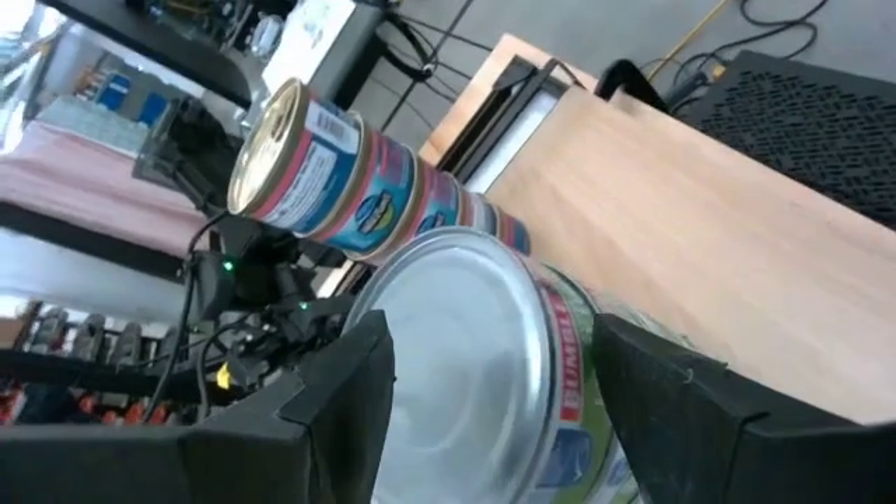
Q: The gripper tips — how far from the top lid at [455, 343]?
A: 0.017 m
